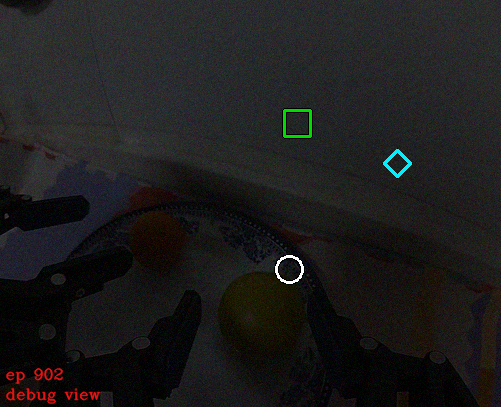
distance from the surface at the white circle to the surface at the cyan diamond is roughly 10.4 cm
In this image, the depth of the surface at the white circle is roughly 16.6 cm.
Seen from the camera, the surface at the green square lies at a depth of 15.3 cm.
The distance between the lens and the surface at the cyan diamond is 14.0 cm.
